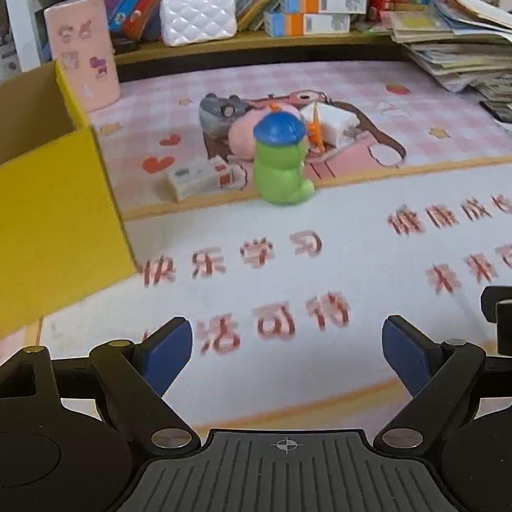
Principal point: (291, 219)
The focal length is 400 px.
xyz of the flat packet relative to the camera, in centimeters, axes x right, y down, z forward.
(-7.8, -4.3, 33.3)
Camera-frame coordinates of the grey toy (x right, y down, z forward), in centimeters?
(-6.7, -11.2, 37.0)
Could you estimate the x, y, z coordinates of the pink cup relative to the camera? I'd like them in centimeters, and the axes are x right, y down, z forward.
(-27.6, -23.2, 43.0)
